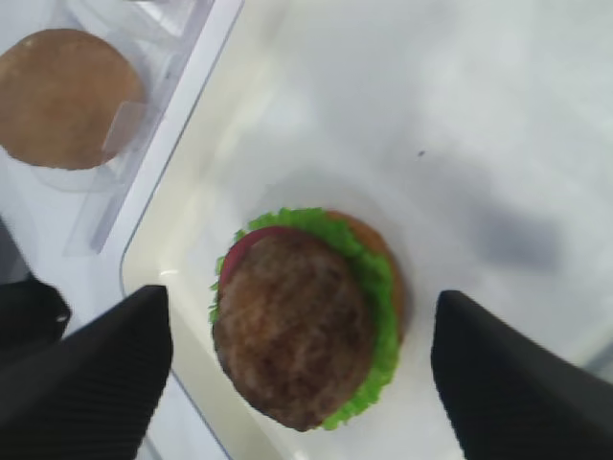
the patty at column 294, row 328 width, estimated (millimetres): 83
